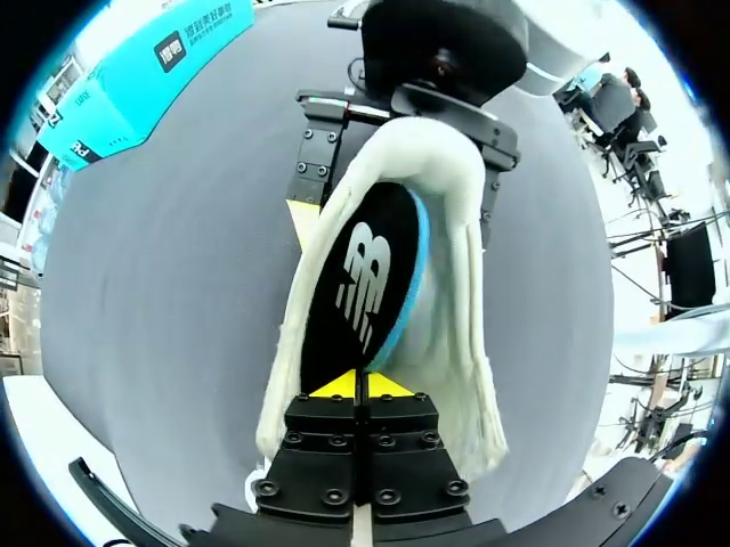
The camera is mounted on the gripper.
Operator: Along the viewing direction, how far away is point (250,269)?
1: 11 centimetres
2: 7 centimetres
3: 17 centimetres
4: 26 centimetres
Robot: 3
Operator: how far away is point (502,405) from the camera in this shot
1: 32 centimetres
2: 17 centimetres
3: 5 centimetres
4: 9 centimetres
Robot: 2
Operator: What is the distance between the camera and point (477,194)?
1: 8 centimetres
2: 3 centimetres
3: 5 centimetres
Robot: 1
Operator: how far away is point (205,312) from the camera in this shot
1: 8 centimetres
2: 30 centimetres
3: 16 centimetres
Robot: 3
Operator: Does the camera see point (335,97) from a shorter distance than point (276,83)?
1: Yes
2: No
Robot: 1
